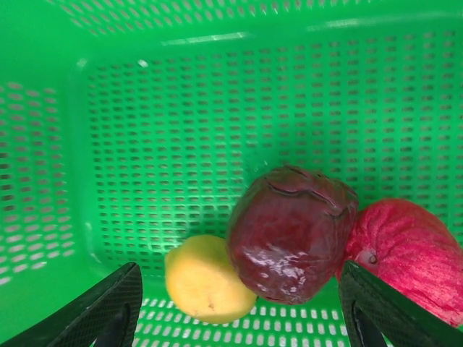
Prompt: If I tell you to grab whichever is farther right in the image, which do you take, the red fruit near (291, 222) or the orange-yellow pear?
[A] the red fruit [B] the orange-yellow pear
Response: A

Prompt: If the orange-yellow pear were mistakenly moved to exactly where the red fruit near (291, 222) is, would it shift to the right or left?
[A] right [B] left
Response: A

